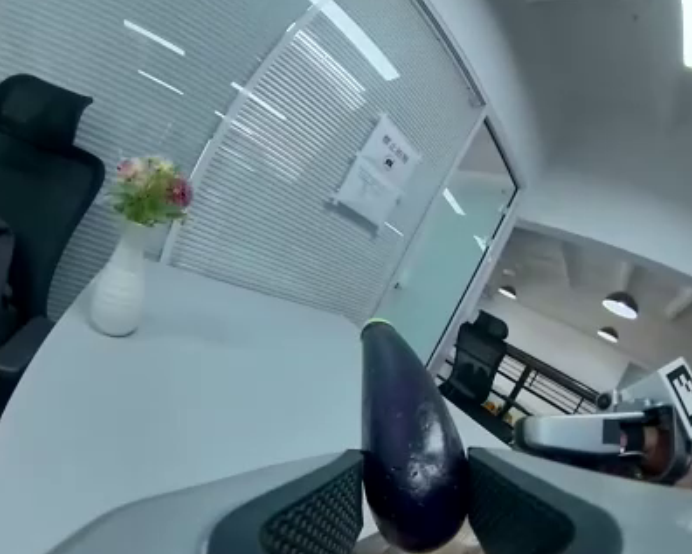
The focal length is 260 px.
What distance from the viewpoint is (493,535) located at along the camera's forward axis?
0.169 ft

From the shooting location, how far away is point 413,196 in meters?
1.478

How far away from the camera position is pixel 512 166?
1909 mm

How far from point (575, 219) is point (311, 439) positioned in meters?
2.539

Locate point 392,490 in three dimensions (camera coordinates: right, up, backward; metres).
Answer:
(0.013, -0.076, -0.076)

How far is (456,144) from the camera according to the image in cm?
152.5

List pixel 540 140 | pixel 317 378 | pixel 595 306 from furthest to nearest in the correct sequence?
pixel 595 306
pixel 540 140
pixel 317 378

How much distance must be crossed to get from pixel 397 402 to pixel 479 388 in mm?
2082

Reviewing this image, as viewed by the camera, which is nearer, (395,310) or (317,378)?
(317,378)

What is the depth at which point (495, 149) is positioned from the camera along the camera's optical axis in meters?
1.812

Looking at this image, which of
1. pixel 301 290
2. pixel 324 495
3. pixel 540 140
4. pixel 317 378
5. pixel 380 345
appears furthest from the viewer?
pixel 540 140

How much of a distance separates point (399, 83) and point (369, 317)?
1284mm

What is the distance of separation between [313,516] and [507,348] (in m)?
2.224

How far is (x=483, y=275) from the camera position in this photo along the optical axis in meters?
2.125

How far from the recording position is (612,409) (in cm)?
13.7

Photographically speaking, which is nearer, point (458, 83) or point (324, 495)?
point (324, 495)

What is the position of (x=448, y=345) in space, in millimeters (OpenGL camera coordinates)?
(883, -593, -2135)

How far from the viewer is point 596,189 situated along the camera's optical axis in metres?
1.673

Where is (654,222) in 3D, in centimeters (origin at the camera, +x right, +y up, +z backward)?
(236.7, 58.8, -121.8)

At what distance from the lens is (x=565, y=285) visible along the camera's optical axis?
3934mm

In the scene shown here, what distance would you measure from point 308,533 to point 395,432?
0.048 meters

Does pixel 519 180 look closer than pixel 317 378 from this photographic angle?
No

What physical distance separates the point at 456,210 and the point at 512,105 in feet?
3.290
